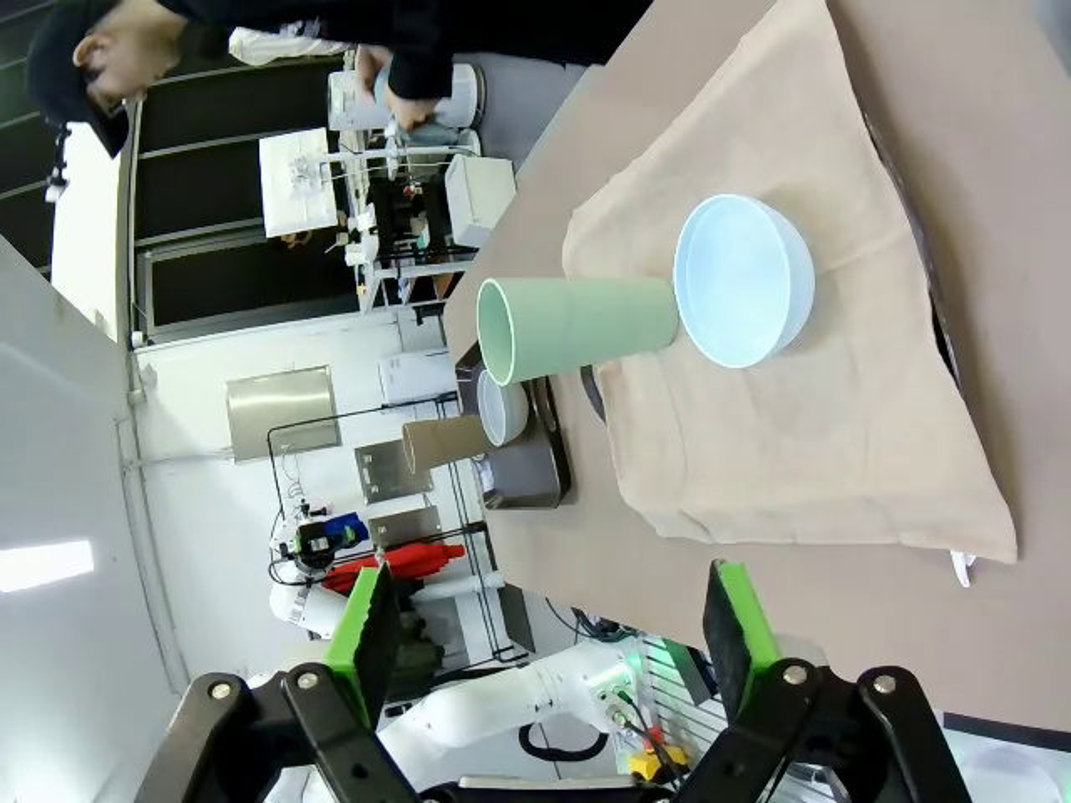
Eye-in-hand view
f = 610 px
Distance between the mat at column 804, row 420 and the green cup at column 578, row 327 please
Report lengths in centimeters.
18.3 cm
